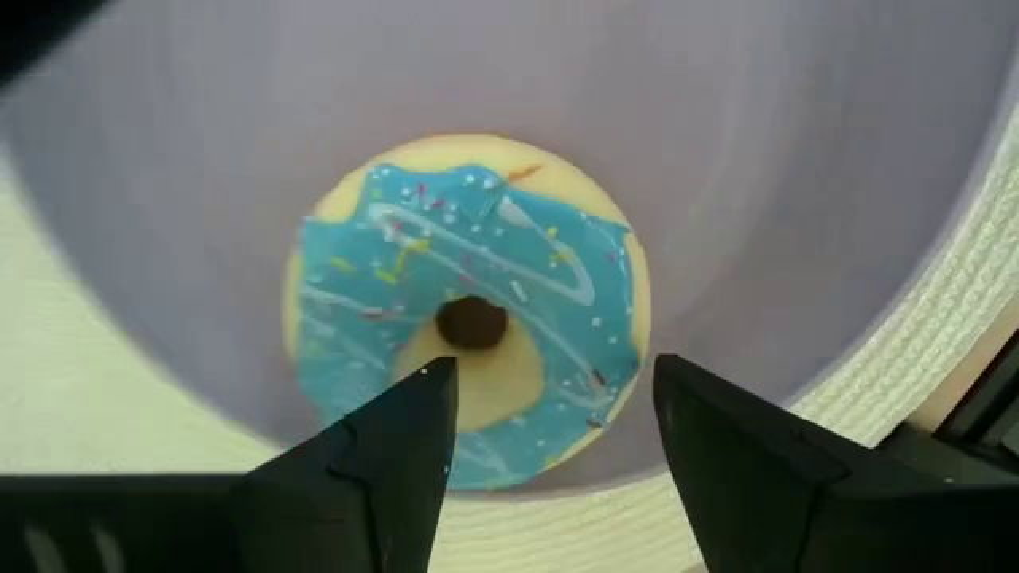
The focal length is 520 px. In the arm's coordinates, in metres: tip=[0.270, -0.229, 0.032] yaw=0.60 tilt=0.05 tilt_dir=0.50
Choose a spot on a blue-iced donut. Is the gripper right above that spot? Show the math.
Blue-iced donut: at (470, 311)
Going straight down, the gripper lands at: (559, 374)
Offset right in the image ≈ -0.019 m
Offset up in the image ≈ 0.013 m
Image right, in the arm's axes = (cos(yaw), sin(yaw)) = (cos(0.60), sin(0.60)) = (0.825, 0.565)
Image up, in the arm's axes = (-sin(yaw), cos(yaw)) = (-0.565, 0.825)
Move = offset right × image right + offset up × image up = -0.019 × (0.825, 0.565) + 0.013 × (-0.565, 0.825) = (-0.023, 0.000) m
New position = tip + move = (0.270, -0.229) + (-0.023, 0.000) = (0.247, -0.229) m
Length of the move = √((-0.023)² + 0.000²) = 0.023 m
Lined up (within 0.02 m)? 0.023 ≥ 0.02, so no
